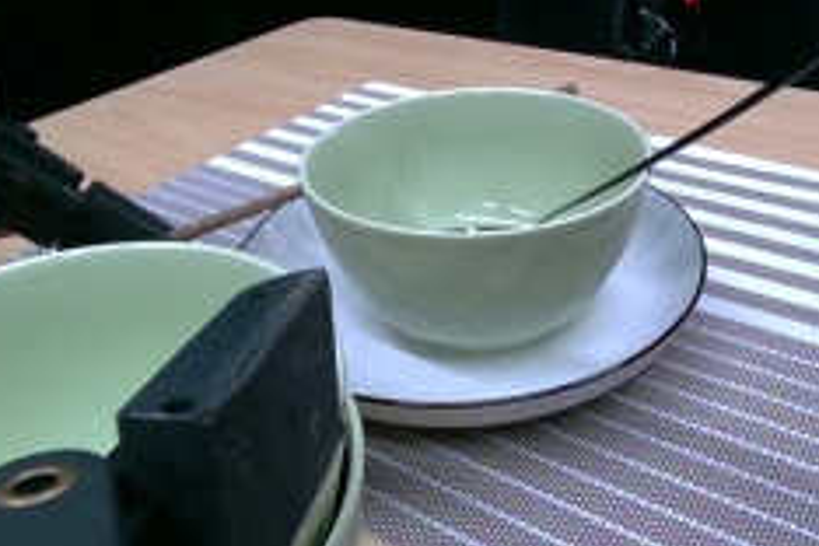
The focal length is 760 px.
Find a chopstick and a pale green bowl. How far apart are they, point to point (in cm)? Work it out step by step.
Chopstick: pixel (271, 201), depth ≈ 32.1 cm
Pale green bowl: pixel (456, 159), depth ≈ 32.0 cm
Gap in the image plane ≈ 8.0 cm
Depth gap = 32.1 − 32.0 = 0.1 cm
Distance = √(gap in the image plane² + depth gap²) = √(8.0² + 0.1²) = 8.0 cm
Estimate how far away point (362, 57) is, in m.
0.59
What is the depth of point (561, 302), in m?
0.25
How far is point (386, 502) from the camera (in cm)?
23.2
